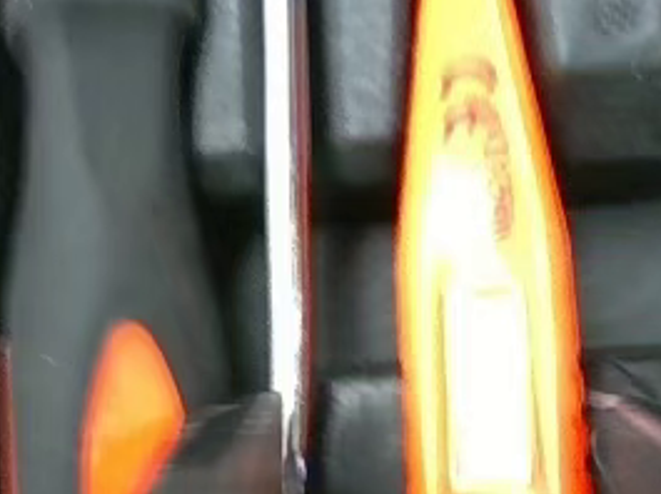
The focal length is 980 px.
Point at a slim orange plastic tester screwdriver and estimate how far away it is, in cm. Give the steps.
Location: (492, 405)
Endpoints: (398, 337), (577, 326)
Apparent size = √((577 - 398)² + (337 - 326)²) = 179 px
Actual size ≈ 1.8 cm
Distance = focal length · actual size / apparent size = 980 · 1.8 / 179 = 9.9 cm
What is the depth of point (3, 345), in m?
0.109
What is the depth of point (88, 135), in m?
0.107
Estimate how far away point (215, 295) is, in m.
0.112
